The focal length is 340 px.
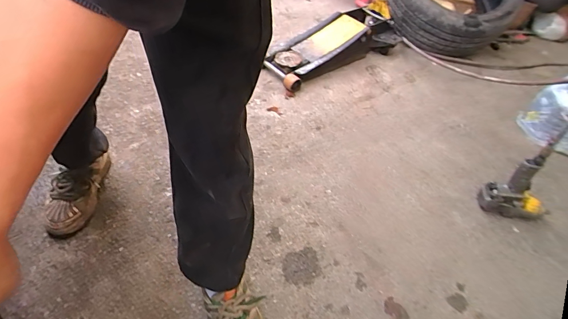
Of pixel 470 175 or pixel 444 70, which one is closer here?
pixel 470 175

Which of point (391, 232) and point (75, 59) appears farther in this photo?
point (391, 232)

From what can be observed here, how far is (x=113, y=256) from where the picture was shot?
812mm

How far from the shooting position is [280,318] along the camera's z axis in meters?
0.737

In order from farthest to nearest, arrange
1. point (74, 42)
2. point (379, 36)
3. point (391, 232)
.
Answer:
1. point (379, 36)
2. point (391, 232)
3. point (74, 42)

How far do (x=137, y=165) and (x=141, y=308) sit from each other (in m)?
0.437

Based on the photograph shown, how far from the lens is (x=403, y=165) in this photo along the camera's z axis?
1.136m

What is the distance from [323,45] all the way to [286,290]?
1.145 metres

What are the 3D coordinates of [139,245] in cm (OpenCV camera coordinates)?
(-35.5, 21.3, 84.0)

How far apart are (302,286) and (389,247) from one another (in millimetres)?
255

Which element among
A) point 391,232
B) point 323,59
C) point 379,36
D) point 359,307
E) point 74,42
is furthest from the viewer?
point 379,36

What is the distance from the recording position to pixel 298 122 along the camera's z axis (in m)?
1.256

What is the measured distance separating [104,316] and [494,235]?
1.000m

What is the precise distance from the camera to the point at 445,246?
901 mm

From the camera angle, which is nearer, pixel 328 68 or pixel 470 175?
pixel 470 175

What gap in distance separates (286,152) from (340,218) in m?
0.308

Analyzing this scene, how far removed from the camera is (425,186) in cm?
106.7

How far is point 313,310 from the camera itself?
2.478ft

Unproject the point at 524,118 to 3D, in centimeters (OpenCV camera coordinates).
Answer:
(97.4, -16.8, 138.1)

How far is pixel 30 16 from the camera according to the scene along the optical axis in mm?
208

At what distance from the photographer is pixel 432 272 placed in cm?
84.5

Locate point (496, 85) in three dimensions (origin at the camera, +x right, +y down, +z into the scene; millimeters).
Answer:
(900, -314, 1441)

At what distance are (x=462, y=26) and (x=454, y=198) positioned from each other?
99.5 cm
